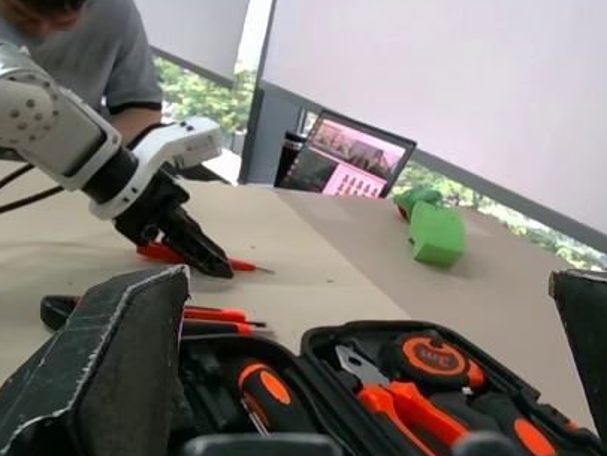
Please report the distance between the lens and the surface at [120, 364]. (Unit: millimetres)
68mm

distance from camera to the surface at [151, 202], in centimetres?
46.5cm

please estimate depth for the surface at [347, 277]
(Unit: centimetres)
57.5cm

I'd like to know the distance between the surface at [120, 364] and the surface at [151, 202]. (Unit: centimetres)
41.1cm

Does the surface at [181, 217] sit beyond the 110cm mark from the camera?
no

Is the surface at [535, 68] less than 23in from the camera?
no

